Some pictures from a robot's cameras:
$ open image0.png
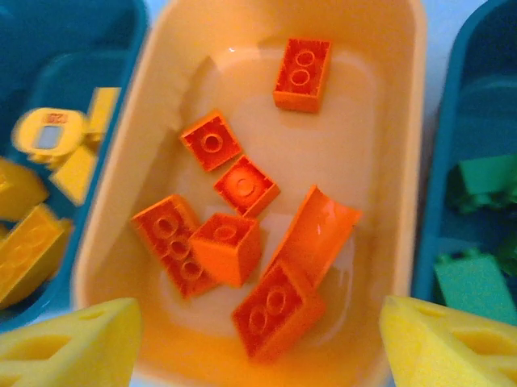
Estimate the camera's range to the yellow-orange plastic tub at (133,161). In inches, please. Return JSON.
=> {"estimate_in": 7.7}
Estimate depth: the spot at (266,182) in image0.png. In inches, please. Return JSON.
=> {"estimate_in": 8.1}
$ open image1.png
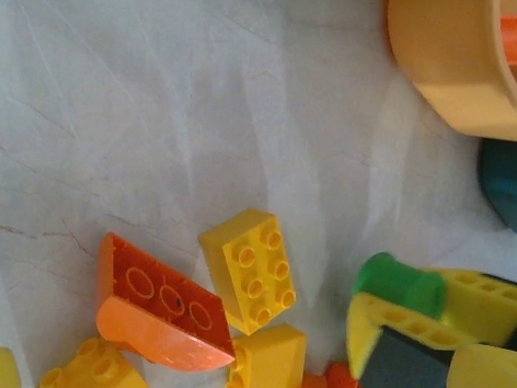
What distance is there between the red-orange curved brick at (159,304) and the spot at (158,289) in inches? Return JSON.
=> {"estimate_in": 0.3}
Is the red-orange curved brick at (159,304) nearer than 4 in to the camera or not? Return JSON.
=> {"estimate": false}
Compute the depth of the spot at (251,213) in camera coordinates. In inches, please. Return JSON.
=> {"estimate_in": 7.9}
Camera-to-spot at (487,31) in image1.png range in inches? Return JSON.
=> {"estimate_in": 7.9}
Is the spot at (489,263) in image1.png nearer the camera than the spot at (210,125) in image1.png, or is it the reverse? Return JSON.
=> {"estimate": "spot at (210,125) in image1.png"}
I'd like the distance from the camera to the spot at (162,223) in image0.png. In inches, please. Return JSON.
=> {"estimate_in": 7.8}
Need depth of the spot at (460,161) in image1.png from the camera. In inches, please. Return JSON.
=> {"estimate_in": 13.2}
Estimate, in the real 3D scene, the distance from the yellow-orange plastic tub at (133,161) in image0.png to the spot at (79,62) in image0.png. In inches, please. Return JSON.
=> {"estimate_in": 6.7}
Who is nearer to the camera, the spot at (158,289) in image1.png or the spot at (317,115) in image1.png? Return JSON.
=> {"estimate": "spot at (158,289) in image1.png"}
